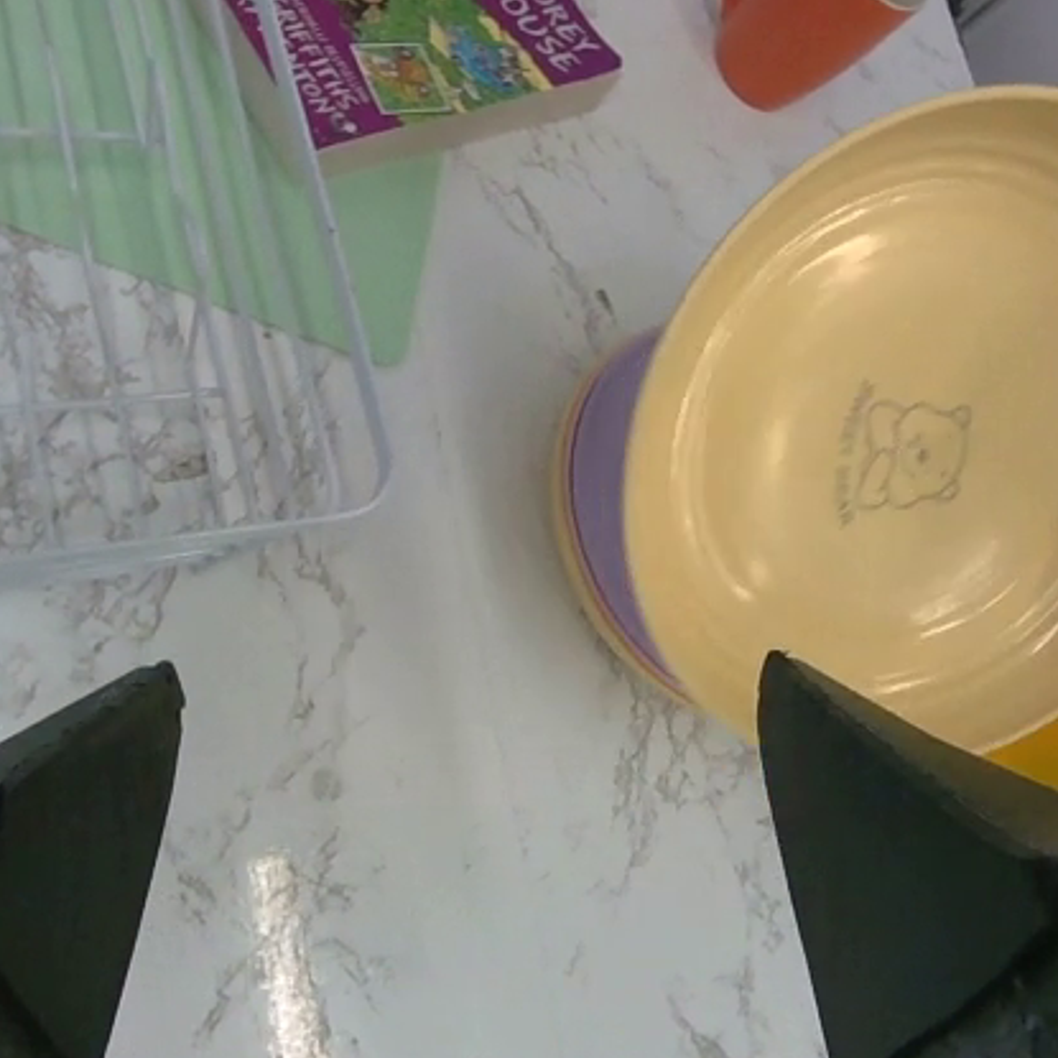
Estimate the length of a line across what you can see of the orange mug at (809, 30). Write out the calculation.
Physical size: about 10.4 cm
Edge pixels: (717, 30), (893, 30)
Size in pixels = 893 - 717 = 176 px
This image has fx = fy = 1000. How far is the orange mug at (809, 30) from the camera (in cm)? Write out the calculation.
Distance = focal length * physical size / size in pixels = 1000 * 10.4 / 176 = 59.1 cm
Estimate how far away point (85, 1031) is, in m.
0.11
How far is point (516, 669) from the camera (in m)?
0.43
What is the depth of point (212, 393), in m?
0.40
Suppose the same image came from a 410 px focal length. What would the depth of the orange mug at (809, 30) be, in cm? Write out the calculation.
Distance = focal length * physical size / size in pixels = 410 * 10.4 / 176 = 24.2 cm
